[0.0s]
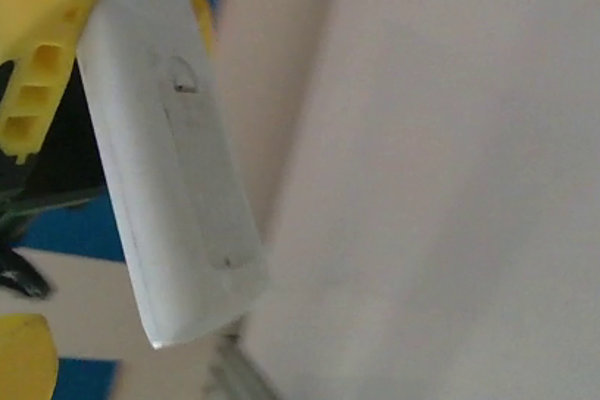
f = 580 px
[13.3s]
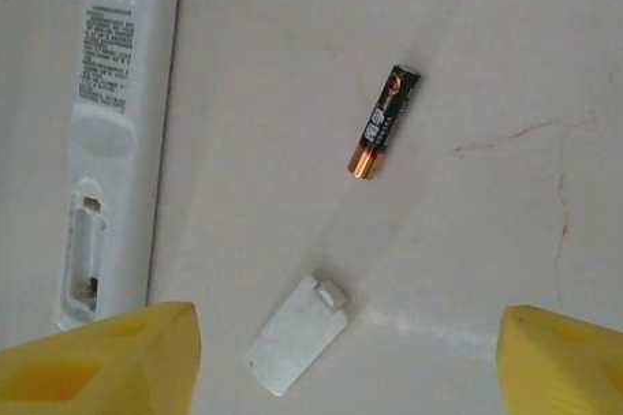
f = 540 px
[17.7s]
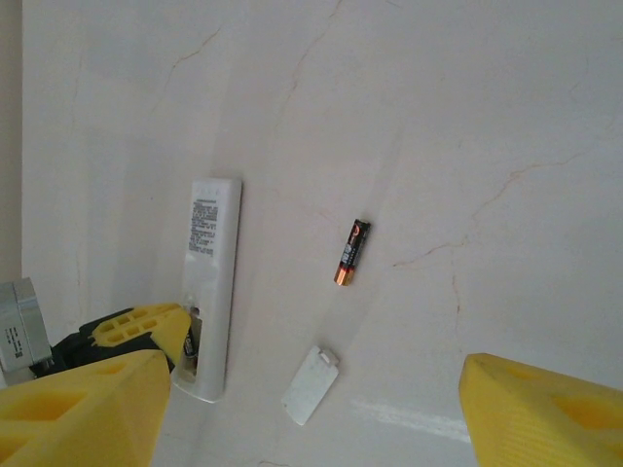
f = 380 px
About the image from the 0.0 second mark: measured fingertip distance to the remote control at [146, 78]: 10.5 centimeters
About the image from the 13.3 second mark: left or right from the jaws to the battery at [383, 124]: Right
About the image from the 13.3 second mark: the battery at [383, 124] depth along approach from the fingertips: 10.2 centimeters
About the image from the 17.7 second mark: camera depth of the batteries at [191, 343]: 31.5 centimeters
